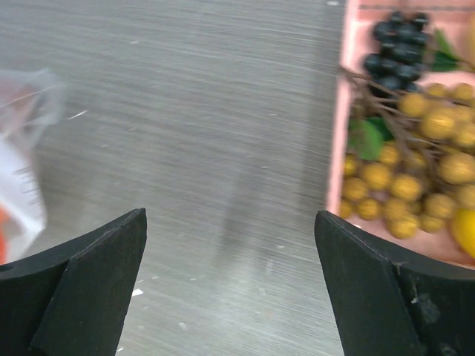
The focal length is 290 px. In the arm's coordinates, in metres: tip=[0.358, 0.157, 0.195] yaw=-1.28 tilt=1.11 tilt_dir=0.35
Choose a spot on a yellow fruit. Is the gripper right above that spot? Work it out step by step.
Yellow fruit: pixel (406, 187)
Spot straight below the gripper: (253, 234)
Error right in the picture ≈ 0.142 m
Error up in the picture ≈ 0.037 m
Picture right, in the arm's axes = (cos(yaw), sin(yaw)) = (cos(-1.28), sin(-1.28)) = (0.287, -0.958)
Picture up, in the arm's axes = (-sin(yaw), cos(yaw)) = (0.958, 0.287)
Move = error right × picture right + error up × picture up = 0.142 × (0.287, -0.958) + 0.037 × (0.958, 0.287) = (0.076, -0.125) m
Goal = tip + move = (0.358, 0.157) + (0.076, -0.125) = (0.434, 0.032) m
Length of the move = √(0.076² + (-0.125)²) = 0.146 m
Lined up (within 0.02 m)? 0.146 ≥ 0.02, so no
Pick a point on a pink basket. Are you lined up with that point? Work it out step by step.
Pink basket: pixel (449, 15)
Spot straight below the gripper: (253, 234)
Error right in the picture ≈ 0.223 m
Error up in the picture ≈ 0.234 m
Picture right, in the arm's axes = (cos(yaw), sin(yaw)) = (cos(-1.28), sin(-1.28)) = (0.287, -0.958)
Picture up, in the arm's axes = (-sin(yaw), cos(yaw)) = (0.958, 0.287)
Move = error right × picture right + error up × picture up = 0.223 × (0.287, -0.958) + 0.234 × (0.958, 0.287) = (0.288, -0.146) m
Goal = tip + move = (0.358, 0.157) + (0.288, -0.146) = (0.646, 0.011) m
Length of the move = √(0.288² + (-0.146)²) = 0.323 m
Lined up (within 0.02 m)? 0.323 ≥ 0.02, so no
